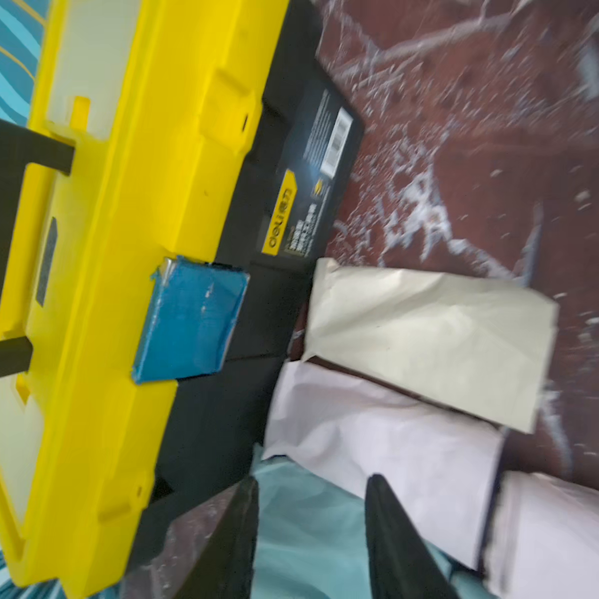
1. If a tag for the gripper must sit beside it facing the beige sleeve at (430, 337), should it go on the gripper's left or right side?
right
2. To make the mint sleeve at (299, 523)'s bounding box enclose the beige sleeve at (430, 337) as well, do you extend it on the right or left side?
right
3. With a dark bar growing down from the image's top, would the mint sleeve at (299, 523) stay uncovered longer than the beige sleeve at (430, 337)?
yes
